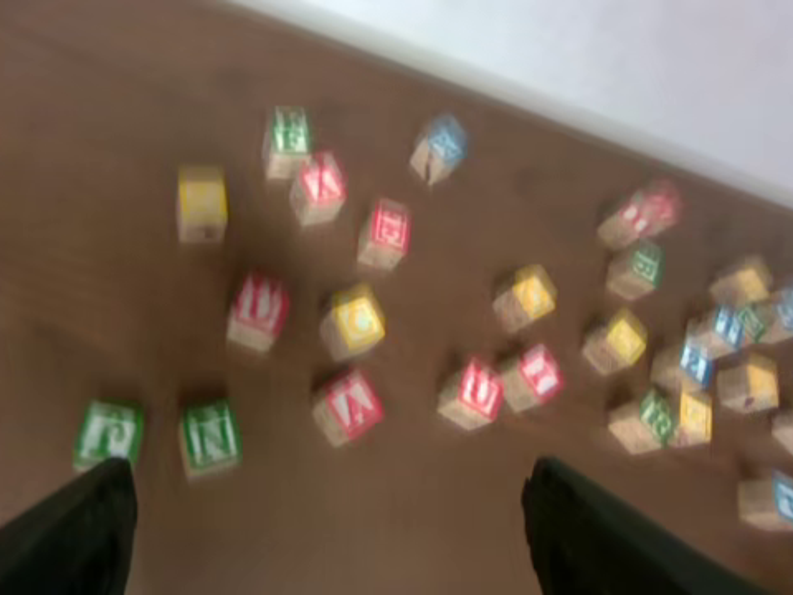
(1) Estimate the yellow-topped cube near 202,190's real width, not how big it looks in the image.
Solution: 3.1 cm
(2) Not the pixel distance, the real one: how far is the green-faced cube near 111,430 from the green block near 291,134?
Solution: 24.5 cm
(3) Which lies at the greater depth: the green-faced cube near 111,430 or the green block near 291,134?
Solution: The green block
